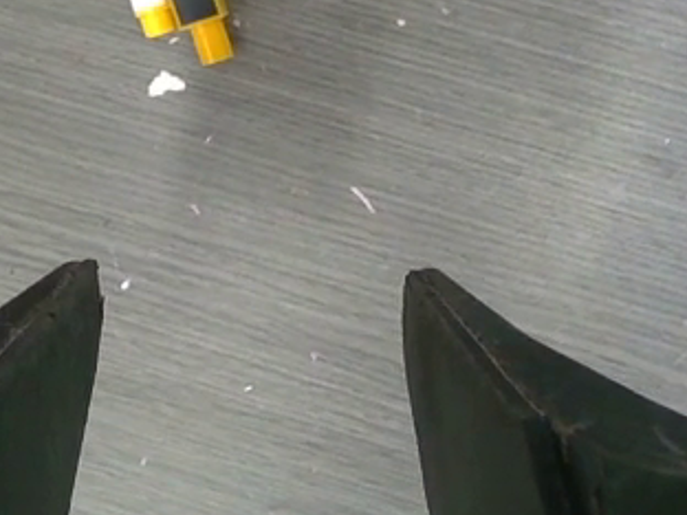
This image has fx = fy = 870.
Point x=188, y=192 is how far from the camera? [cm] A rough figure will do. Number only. 25
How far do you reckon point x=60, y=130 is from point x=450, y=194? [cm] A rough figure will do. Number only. 11
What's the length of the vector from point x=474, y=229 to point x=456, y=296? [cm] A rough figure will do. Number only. 13
